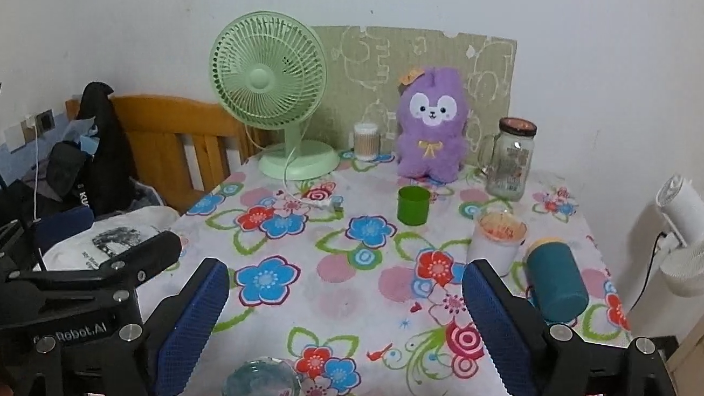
Which way would a fan aimed from the green fan seen at (267,67) at the small green cup seen at (414,200) push the air, left or right as seen by the camera?
1) right
2) left
1) right
A robot computes the horizontal offset from the small green cup seen at (414,200) to the green fan seen at (267,67) in image pixels, with x increasing rightward. Is that offset negative or positive?
1) positive
2) negative
2) negative
